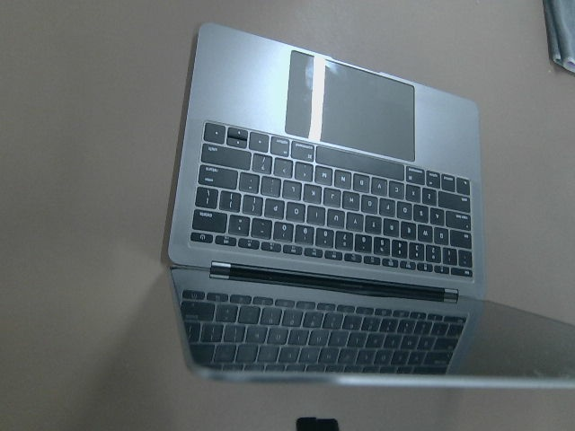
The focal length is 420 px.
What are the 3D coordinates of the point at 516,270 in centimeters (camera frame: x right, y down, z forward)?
(24.2, 5.6, 44.3)

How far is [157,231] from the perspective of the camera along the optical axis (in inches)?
12.79

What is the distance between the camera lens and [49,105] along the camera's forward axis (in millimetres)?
316

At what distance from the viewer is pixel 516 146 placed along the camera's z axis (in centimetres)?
48.0

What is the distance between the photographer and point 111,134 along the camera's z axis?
12.90 inches

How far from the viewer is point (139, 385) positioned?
0.984 ft

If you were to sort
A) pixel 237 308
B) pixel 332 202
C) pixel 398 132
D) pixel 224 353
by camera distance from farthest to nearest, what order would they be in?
pixel 398 132 → pixel 332 202 → pixel 237 308 → pixel 224 353

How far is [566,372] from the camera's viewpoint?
169 mm

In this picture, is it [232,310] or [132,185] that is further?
[132,185]

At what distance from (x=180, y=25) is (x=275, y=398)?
0.324m

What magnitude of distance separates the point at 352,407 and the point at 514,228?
0.862 feet

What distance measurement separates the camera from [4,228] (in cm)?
29.0

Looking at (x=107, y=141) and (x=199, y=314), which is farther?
(x=107, y=141)

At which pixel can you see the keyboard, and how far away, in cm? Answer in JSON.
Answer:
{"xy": [331, 211], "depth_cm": 37.0}

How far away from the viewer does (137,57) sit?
34.6 centimetres

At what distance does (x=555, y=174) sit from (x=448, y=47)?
197 mm

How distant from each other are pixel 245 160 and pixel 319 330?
0.656 feet

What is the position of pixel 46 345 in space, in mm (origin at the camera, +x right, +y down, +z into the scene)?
(-165, 87, 285)
